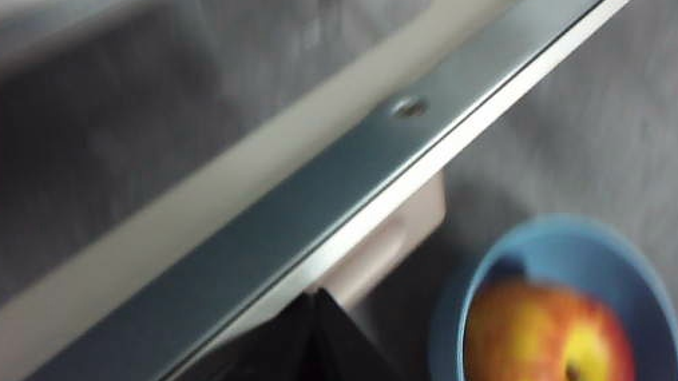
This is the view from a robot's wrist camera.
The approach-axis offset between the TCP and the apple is 10.8 centimeters.
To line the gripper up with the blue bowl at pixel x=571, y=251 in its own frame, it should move 12.5 centimeters to the right and 7.5 centimeters down.
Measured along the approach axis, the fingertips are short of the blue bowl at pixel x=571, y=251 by 15.7 centimeters.
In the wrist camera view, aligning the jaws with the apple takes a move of 10.0 centimeters to the right and 10.1 centimeters down.
